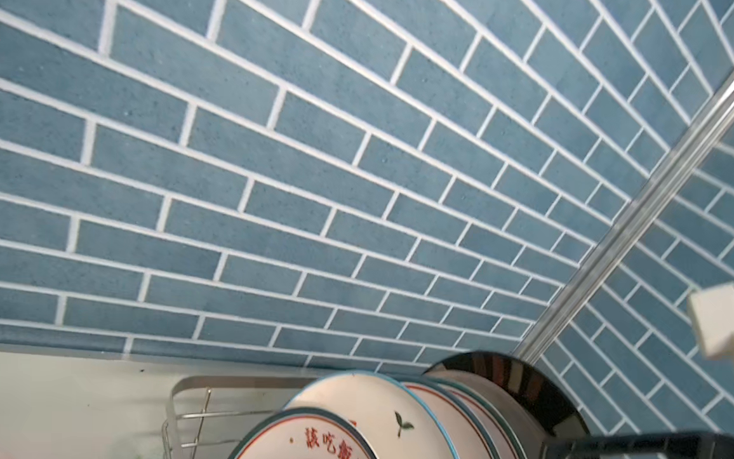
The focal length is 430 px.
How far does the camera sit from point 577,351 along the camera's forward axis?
718mm

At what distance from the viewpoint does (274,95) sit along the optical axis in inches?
16.38

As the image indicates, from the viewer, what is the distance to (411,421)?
27.4 cm

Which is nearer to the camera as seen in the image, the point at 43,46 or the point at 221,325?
the point at 43,46

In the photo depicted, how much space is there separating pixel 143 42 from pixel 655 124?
632mm

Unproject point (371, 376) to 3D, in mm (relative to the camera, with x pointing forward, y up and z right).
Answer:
(300, -102, 4)

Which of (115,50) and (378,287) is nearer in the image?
(115,50)

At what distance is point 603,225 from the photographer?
0.693m

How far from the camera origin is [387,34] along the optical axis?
426 millimetres

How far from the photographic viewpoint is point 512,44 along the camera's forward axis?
1.559 ft

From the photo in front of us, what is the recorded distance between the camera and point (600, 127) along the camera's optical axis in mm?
582

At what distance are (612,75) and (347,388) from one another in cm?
48.8

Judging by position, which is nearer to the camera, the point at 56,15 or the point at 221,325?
the point at 56,15

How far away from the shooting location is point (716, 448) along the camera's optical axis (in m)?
0.159

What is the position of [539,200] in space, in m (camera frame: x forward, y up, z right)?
(0.606, 0.033, 0.247)

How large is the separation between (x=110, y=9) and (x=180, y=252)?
0.193 metres

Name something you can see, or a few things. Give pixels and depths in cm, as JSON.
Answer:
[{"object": "dark-rimmed plate", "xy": [533, 378], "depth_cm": 33.2}]

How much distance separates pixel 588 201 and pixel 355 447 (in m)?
0.549
